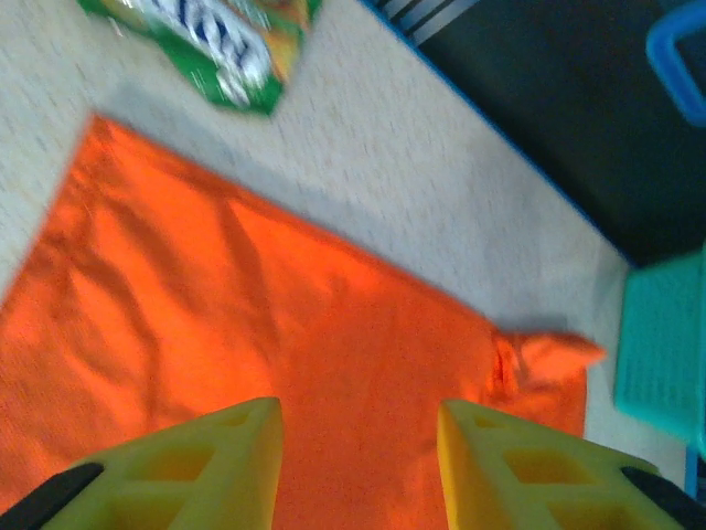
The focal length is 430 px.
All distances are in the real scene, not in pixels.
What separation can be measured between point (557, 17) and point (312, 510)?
423 mm

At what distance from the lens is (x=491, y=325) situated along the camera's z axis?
41.7 cm

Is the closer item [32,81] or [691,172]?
[32,81]

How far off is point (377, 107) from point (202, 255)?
0.199 meters

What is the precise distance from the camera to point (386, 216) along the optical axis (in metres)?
0.359

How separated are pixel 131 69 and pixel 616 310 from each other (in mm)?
619

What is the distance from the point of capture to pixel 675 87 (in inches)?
14.75

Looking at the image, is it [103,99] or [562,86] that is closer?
[103,99]

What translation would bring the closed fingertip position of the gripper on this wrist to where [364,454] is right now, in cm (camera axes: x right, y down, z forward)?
(0.8, 10.9, 23.0)

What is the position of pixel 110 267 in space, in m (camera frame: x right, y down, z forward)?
(-0.133, 0.002, 0.235)

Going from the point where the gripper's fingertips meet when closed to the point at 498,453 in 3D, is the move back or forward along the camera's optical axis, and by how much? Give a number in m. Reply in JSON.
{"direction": "back", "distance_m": 0.026}

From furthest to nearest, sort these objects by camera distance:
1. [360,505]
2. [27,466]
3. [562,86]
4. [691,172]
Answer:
[691,172] → [562,86] → [360,505] → [27,466]

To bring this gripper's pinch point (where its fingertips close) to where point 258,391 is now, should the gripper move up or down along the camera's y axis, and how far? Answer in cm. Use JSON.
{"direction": "down", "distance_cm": 4.8}

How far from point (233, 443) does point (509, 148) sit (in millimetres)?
472

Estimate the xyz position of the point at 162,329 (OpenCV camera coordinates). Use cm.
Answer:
(-10.9, 3.7, 24.6)

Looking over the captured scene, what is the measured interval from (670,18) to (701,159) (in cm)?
18.1

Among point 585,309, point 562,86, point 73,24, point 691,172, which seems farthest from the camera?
point 585,309

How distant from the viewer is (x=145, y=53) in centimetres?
25.8

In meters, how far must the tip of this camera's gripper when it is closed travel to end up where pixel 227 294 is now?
0.194

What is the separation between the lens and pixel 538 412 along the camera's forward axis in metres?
0.445

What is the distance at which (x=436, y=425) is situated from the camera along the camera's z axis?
36.7 centimetres

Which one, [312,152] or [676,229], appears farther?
[676,229]

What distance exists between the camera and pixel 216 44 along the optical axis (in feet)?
0.872

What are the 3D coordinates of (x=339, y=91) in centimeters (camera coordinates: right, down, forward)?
(-1.1, -13.8, 34.2)

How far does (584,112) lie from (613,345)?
1.050ft

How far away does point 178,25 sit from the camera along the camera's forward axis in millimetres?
253

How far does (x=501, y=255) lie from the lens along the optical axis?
1.459 feet
